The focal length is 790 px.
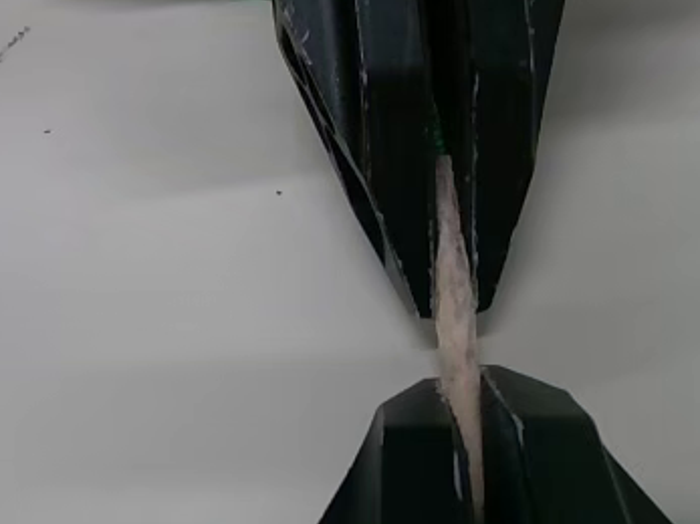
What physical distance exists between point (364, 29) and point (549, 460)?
1.97 inches

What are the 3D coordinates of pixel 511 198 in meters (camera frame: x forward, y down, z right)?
(0.096, -0.008, 0.020)

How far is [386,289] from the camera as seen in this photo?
0.11 meters

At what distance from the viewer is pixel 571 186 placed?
108mm

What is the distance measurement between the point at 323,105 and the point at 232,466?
0.146ft

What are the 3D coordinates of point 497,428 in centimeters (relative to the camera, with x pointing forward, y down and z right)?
(7.7, 1.7, 1.5)

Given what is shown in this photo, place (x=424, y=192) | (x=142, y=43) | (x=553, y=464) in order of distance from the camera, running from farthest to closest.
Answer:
(x=142, y=43) > (x=424, y=192) > (x=553, y=464)

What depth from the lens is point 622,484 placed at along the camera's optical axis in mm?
68

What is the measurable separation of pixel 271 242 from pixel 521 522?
0.195 feet

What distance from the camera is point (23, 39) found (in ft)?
0.44

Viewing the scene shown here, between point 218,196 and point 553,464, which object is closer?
point 553,464

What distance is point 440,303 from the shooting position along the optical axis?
3.68 inches

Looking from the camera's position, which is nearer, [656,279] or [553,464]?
[553,464]

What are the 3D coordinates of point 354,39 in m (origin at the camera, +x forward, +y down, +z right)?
(0.089, -0.024, 0.001)

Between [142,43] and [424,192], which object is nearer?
[424,192]

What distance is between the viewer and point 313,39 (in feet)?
0.30

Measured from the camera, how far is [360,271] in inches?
4.32

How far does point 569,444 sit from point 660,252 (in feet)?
0.14

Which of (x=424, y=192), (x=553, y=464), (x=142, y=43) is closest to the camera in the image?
(x=553, y=464)

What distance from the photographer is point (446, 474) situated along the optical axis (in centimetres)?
6.7

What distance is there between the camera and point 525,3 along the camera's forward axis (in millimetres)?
93

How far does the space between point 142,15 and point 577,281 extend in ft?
0.27
